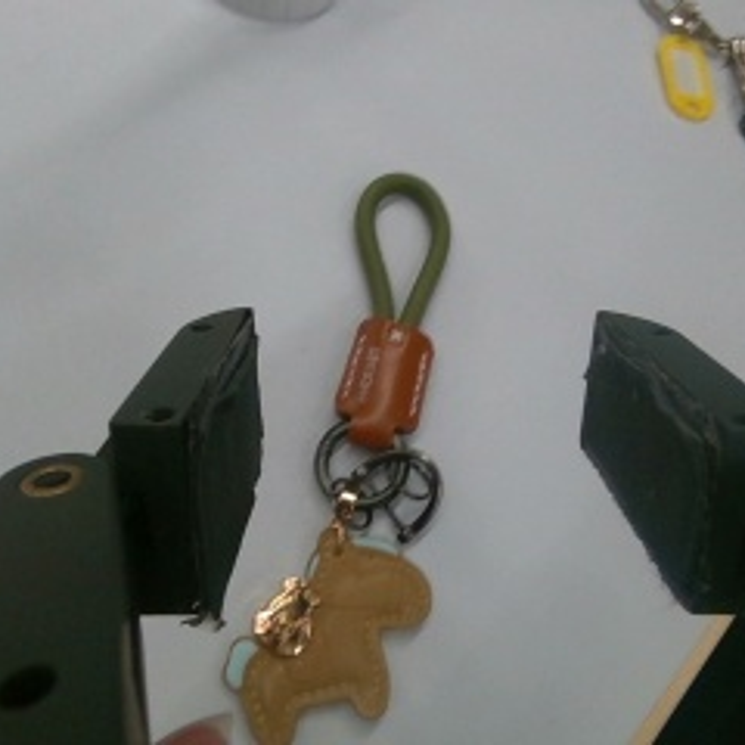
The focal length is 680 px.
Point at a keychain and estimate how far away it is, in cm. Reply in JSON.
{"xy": [311, 659], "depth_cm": 17.5}
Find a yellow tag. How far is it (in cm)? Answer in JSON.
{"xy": [681, 54], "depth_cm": 30.3}
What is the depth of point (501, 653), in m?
0.188
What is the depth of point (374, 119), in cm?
26.0
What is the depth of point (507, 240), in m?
0.247
